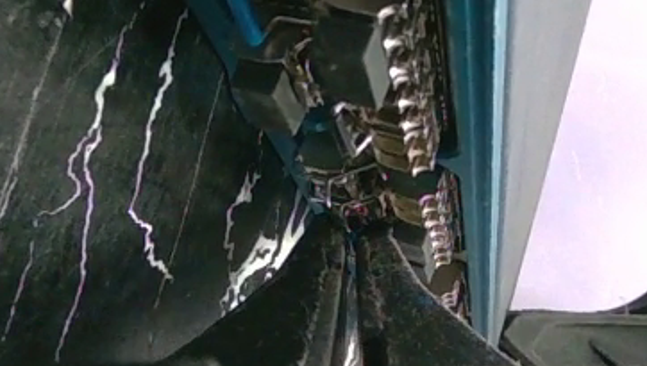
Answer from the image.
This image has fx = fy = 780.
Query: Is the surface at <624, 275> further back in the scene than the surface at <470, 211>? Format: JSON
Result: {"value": true}
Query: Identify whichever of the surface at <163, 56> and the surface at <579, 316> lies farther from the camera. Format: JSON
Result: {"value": "surface at <579, 316>"}
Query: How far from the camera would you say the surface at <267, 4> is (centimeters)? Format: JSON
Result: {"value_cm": 9.3}
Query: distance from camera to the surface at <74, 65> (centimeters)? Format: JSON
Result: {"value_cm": 8.5}
